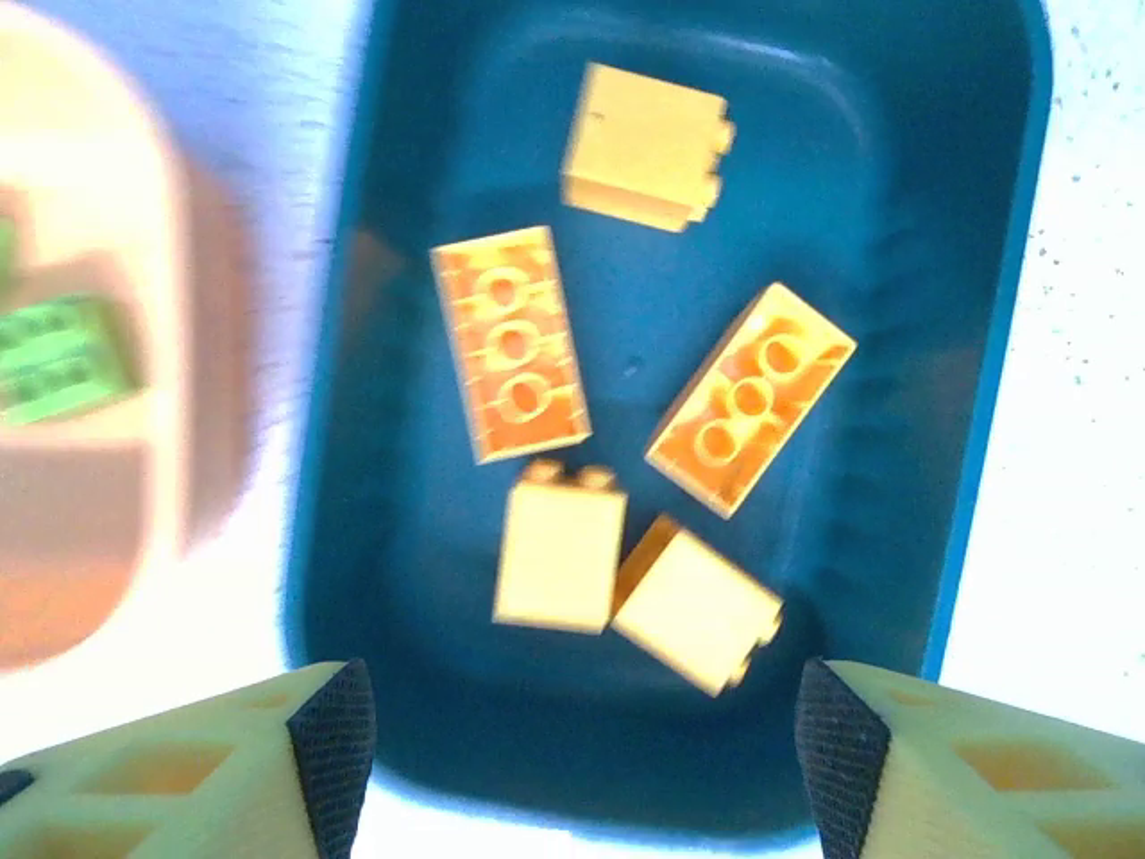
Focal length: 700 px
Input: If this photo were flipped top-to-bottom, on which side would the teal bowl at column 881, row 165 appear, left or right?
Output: right
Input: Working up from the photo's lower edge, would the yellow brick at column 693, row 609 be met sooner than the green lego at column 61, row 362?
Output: yes
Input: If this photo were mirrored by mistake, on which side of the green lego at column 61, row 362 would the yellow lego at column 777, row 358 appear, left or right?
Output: left
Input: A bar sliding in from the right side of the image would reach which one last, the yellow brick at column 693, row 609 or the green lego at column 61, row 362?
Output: the green lego
